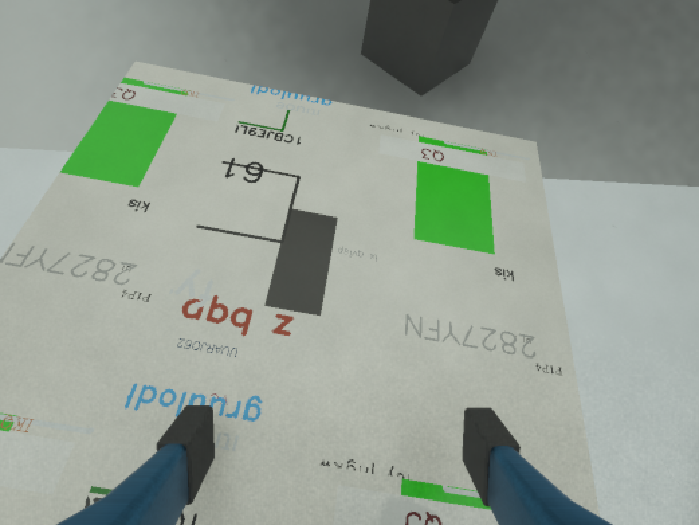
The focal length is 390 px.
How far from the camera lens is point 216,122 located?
180mm

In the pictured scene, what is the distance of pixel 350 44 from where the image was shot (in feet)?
0.743

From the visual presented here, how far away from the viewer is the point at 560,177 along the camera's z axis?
19.7 cm

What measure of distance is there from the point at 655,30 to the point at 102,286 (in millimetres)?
390

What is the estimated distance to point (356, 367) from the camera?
13.5 cm

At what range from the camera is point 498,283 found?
6.31 inches

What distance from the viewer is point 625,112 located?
9.17 inches

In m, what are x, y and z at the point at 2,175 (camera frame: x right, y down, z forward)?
(-0.138, -0.035, 0.151)

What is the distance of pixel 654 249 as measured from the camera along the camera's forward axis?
18.2 cm

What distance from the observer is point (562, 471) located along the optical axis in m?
0.129

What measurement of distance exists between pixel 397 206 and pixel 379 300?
0.047 m

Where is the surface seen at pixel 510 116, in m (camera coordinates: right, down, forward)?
(0.088, -0.081, 0.216)
